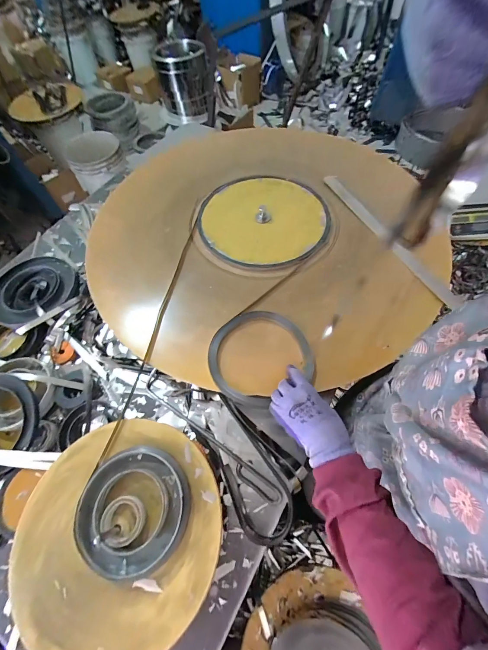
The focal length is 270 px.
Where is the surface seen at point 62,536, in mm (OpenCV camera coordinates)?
(-259, 302, 386)

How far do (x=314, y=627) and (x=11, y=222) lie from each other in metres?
2.367

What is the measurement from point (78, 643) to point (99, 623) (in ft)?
0.088

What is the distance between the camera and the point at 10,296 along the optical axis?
2.047 ft

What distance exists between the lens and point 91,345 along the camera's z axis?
22.42 inches

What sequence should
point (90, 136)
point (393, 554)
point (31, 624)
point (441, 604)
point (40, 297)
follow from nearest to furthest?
point (441, 604), point (393, 554), point (31, 624), point (40, 297), point (90, 136)

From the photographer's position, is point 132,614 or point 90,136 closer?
point 132,614

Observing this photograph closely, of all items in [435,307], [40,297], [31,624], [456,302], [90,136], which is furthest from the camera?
[90,136]

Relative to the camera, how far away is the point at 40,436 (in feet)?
1.647

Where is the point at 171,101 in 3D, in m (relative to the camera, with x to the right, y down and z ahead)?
(-0.357, -1.102, 1.333)

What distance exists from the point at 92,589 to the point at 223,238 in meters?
0.654

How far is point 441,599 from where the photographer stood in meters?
0.225

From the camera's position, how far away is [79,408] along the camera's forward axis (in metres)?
0.506

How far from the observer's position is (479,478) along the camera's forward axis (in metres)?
0.180

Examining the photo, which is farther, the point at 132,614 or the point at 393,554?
the point at 132,614

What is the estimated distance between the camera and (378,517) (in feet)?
0.919

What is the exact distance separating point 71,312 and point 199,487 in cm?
46.6

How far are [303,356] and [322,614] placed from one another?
554mm

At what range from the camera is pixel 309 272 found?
0.575 metres

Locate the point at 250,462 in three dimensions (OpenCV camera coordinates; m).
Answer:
(0.011, 0.234, 0.462)

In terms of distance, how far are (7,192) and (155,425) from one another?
6.469ft

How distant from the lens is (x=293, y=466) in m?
0.459

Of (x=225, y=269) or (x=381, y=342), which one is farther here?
(x=225, y=269)
